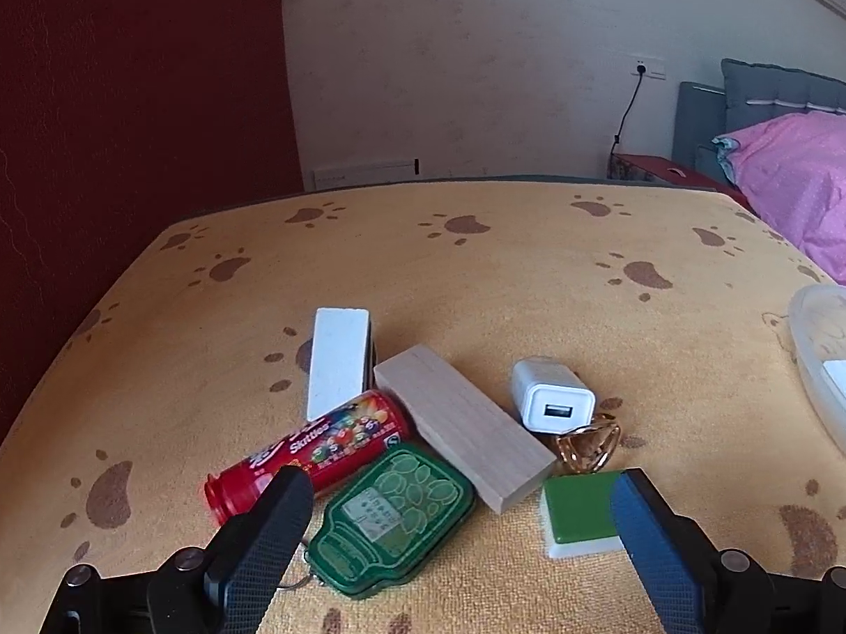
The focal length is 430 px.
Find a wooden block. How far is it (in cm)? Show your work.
Position in the image: (472, 433)
Endpoints: (434, 448), (487, 397)
Size in the image = √((487 − 434)² + (448 − 397)²) = 74 px
Actual size ≈ 3.1 cm
Depth = focal length × actual size / size in the image = 430 × 3.1 / 74 = 18.0 cm
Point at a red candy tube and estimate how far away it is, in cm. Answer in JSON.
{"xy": [355, 433], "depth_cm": 16.8}
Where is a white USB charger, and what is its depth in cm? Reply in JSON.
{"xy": [553, 401], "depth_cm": 17.5}
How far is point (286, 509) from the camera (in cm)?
9.2
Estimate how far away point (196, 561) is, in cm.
6.6
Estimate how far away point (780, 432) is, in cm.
19.3
